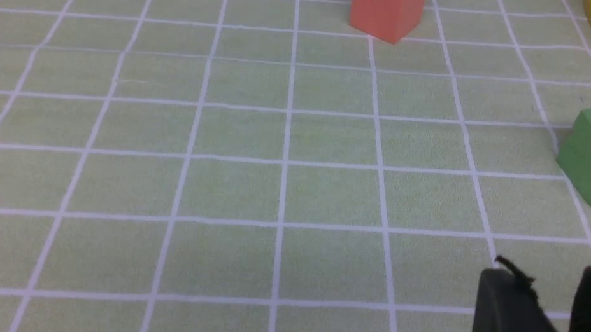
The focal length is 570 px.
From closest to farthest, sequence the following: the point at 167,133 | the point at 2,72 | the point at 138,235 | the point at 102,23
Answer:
the point at 138,235
the point at 167,133
the point at 2,72
the point at 102,23

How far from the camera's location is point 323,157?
0.29m

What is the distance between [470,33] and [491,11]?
0.04 meters

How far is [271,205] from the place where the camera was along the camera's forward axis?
0.27 meters

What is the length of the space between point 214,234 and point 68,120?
0.11 meters

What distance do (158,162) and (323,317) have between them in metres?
0.11

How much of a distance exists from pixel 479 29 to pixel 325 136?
0.508ft

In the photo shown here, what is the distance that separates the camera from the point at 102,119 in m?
0.30

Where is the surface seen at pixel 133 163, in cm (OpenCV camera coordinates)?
(-7.8, -0.1, 28.1)

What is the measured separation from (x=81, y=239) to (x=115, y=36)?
154 millimetres

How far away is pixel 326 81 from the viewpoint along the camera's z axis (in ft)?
1.10

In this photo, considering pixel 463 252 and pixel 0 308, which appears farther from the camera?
pixel 463 252

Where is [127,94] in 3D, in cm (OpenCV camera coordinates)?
(-9.1, -3.9, 31.7)

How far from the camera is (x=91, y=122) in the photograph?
0.30 m

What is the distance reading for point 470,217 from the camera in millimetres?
267

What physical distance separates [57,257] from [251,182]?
8.9 cm

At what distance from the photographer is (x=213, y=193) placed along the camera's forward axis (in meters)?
0.27

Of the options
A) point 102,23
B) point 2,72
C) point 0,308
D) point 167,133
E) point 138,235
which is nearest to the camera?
point 0,308

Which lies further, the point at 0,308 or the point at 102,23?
the point at 102,23

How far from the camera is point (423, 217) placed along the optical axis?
0.27m

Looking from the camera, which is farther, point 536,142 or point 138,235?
point 536,142

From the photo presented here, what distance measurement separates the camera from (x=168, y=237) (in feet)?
0.82

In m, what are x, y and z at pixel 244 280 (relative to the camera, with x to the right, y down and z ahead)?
(-0.021, 0.047, 0.238)
